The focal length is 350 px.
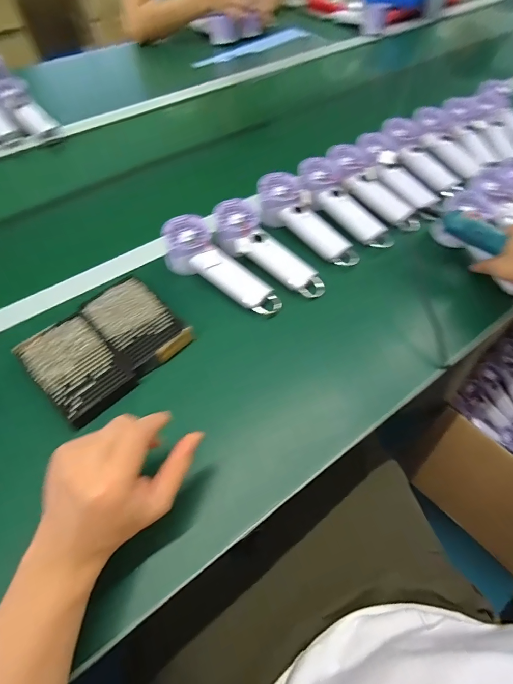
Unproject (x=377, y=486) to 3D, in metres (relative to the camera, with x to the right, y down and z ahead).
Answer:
(0.184, 0.220, 0.536)

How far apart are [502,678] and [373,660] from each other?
0.379 feet

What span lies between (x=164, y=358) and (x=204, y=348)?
136 millimetres

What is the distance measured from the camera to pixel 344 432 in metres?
0.608

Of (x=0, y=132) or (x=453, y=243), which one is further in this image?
(x=0, y=132)

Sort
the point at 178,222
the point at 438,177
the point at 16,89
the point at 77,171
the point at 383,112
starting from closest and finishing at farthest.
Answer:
1. the point at 178,222
2. the point at 438,177
3. the point at 16,89
4. the point at 77,171
5. the point at 383,112

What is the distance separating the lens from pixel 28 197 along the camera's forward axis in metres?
1.006

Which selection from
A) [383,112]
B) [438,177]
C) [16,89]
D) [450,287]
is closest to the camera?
[450,287]

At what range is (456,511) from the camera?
0.790 meters

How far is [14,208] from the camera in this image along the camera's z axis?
3.249 feet

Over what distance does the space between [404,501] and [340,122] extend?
1.350 meters

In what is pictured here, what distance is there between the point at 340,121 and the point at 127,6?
0.773m

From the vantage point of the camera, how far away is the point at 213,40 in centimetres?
106.8

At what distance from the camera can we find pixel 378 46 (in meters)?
1.218

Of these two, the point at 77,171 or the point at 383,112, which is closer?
the point at 77,171

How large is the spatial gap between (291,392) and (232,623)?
33.3 cm

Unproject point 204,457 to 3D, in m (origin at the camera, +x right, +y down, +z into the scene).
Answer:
(-0.082, 0.182, 0.552)

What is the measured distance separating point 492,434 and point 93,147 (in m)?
1.401

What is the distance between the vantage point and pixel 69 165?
1.045 meters

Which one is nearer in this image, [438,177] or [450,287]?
[450,287]

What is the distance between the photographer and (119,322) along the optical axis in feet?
1.545

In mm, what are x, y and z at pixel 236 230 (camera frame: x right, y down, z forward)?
(-29, -162, 513)

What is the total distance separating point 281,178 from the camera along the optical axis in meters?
0.582
